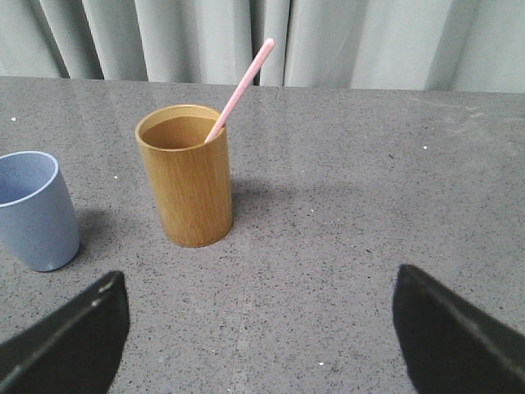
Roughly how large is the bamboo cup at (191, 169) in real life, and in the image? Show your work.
Physical span ≈ 14.6 cm
Edges: (173, 105), (213, 242)
Apparent span = √((213 - 173)² + (242 - 105)²) = 143 px
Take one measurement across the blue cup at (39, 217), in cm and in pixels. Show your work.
Physical span ≈ 11.9 cm
Edges: (39, 152), (39, 271)
Apparent span = 271 - 152 = 119 px
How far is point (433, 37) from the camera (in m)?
0.612
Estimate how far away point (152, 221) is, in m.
0.461
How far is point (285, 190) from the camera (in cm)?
49.7
